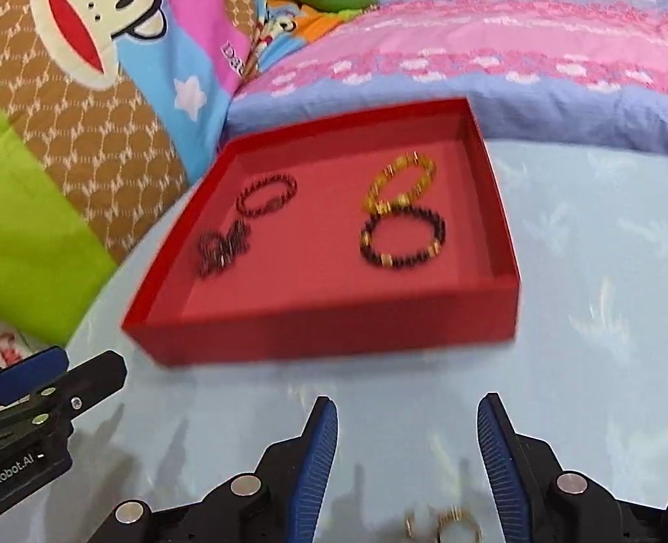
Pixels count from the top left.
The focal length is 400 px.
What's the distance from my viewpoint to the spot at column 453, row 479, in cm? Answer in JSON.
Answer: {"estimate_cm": 16.4}
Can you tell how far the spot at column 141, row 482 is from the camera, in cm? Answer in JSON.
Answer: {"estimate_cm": 21.1}
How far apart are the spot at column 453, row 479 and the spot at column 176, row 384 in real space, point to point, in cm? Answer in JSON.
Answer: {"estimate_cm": 18.9}
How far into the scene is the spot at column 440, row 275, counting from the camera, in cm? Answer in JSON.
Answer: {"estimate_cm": 25.2}
